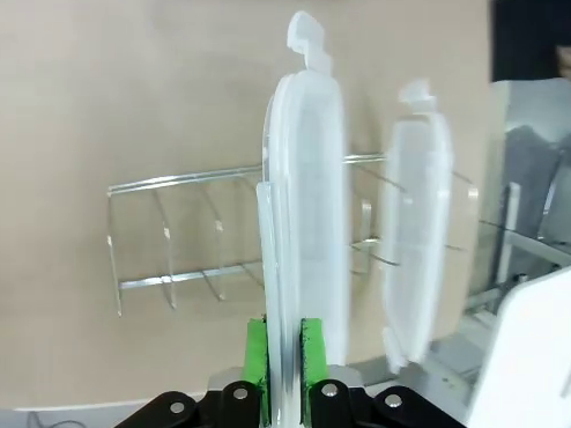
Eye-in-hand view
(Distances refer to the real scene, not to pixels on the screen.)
The segment joining the point at <24, 213> and the point at <273, 346> has a length of 0.275 m.
The segment joining the point at <455, 17> and the point at <14, 406> has a length of 0.627 m.
The segment joining the point at <409, 45> and the point at <54, 12> has a length of 0.332 m.
How much farther the point at <455, 17> is than the point at <14, 406> from the camera: 0.071 m.
Of the point at <409, 45> and the point at <54, 12>, the one farther from the camera is the point at <409, 45>.
In this image, the depth of the point at <43, 281> is roughly 0.320 m.
